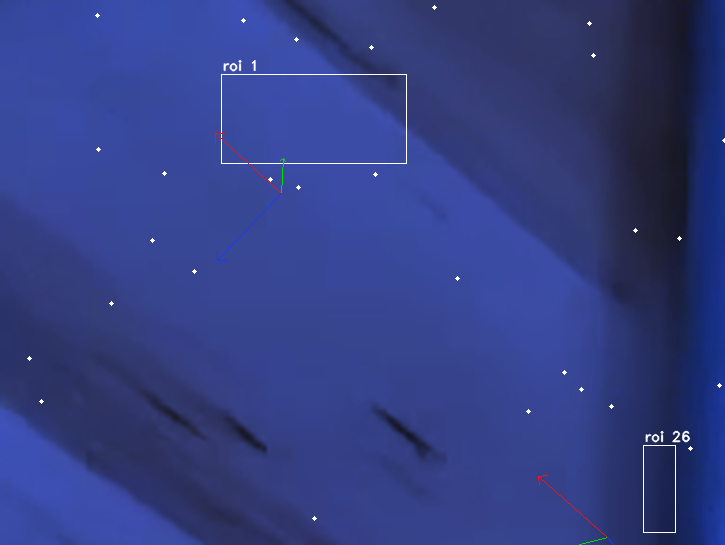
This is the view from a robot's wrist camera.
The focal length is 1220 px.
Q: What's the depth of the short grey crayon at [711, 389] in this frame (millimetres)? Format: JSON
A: {"result_mm": 109}
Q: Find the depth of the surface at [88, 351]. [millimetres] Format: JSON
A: {"result_mm": 118}
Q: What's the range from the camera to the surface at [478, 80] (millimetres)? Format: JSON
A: {"result_mm": 109}
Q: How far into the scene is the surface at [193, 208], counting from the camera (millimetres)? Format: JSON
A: {"result_mm": 114}
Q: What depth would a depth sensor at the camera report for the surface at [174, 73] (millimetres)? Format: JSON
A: {"result_mm": 112}
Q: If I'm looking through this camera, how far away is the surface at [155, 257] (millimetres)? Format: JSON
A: {"result_mm": 115}
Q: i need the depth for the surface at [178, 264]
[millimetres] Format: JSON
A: {"result_mm": 115}
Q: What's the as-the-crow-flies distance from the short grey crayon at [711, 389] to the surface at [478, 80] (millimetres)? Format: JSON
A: {"result_mm": 35}
